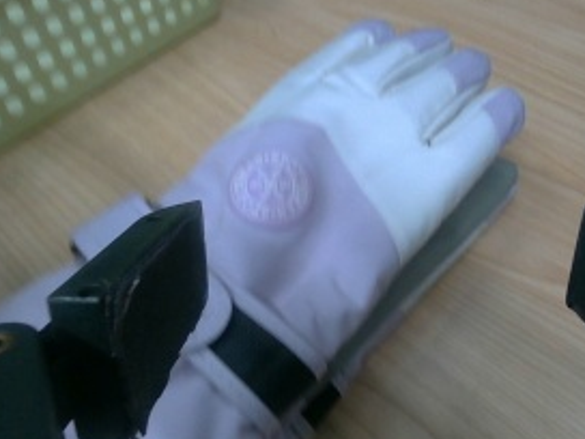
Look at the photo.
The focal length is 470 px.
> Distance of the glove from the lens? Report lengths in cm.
About 17.1 centimeters from the camera.
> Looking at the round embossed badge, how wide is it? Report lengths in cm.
Looks like 2.7 centimeters.
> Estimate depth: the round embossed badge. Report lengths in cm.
That's 16.2 centimeters.
